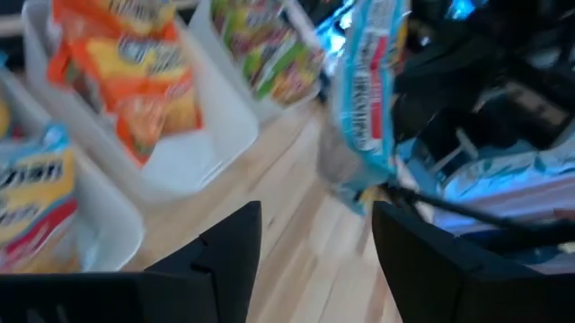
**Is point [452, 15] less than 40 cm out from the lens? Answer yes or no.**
Yes.

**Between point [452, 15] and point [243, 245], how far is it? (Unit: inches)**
11.7

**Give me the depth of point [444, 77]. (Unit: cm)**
23.9

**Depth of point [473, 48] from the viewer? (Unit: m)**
0.238

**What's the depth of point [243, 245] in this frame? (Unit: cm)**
8.1

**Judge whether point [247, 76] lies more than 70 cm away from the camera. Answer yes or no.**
No.

